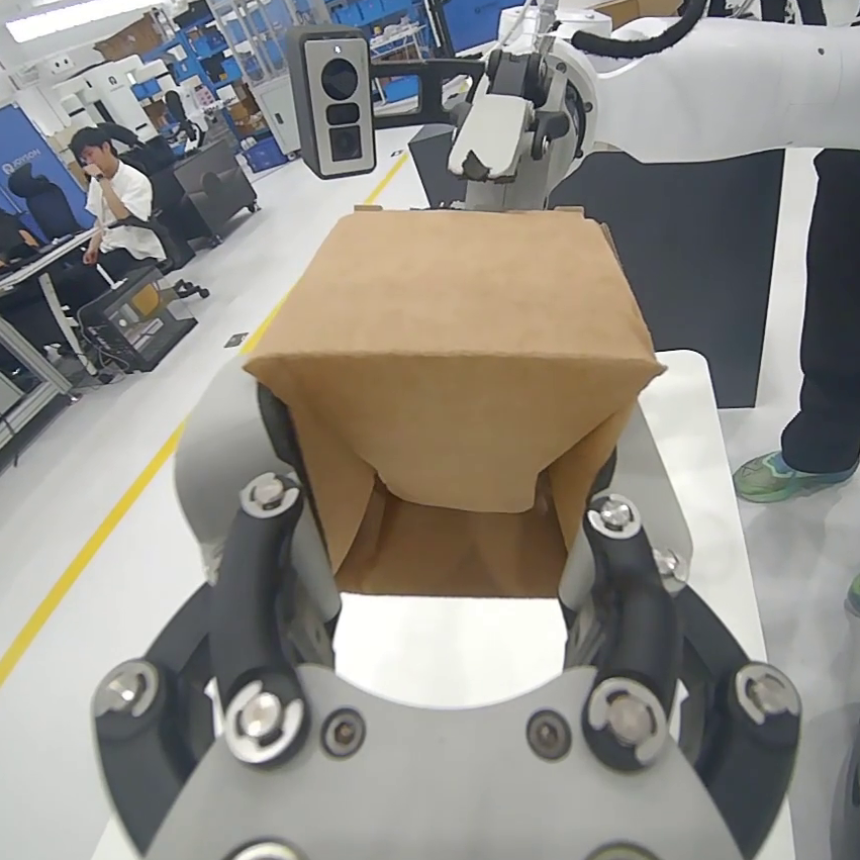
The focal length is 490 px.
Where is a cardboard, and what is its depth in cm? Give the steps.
Position in the image: (460, 368)
Opposite edges: (283, 400), (632, 406)
Apparent size = sqrt((632 - 283)^2 + (406 - 400)^2) = 349 px
Real size: about 7.5 cm
Distance from the camera = focal length * real size / apparent size = 490 * 7.5 / 349 = 10.5 cm
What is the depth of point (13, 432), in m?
2.410
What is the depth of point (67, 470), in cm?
221.1
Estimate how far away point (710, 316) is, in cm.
118.8
